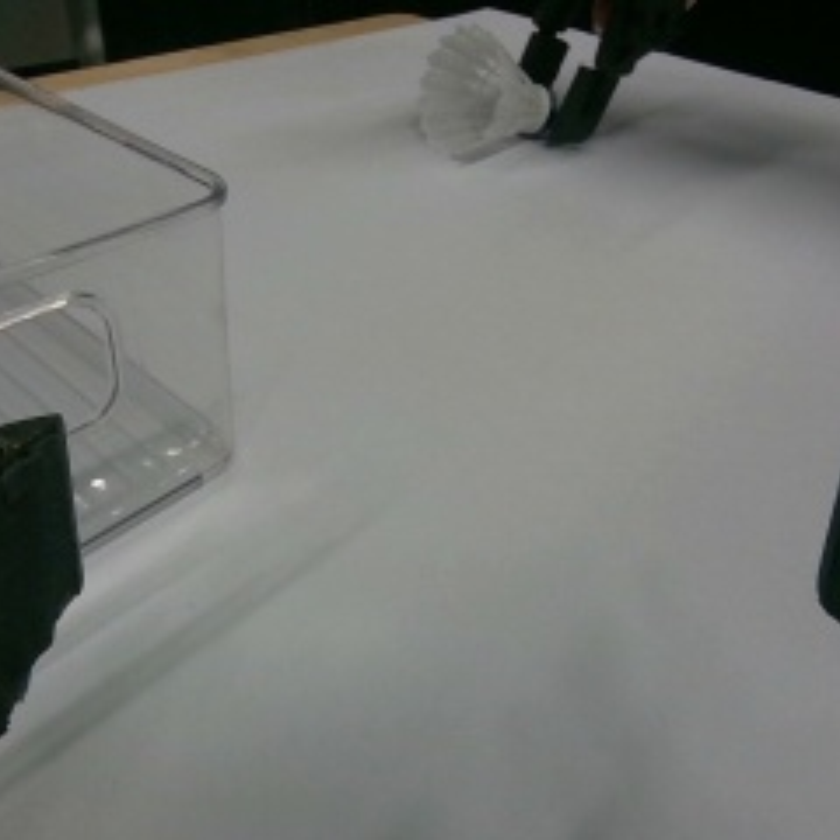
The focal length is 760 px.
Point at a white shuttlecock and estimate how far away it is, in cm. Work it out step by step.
Position in the image: (484, 106)
Endpoints: (431, 144), (513, 62)
Size in the image = sqrt((513 - 431)^2 + (144 - 62)^2) = 116 px
True size: about 5.7 cm
Distance = focal length * true size / size in the image = 760 * 5.7 / 116 = 37.3 cm
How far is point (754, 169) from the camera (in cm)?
41.2
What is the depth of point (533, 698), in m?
0.162
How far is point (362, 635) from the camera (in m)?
0.171
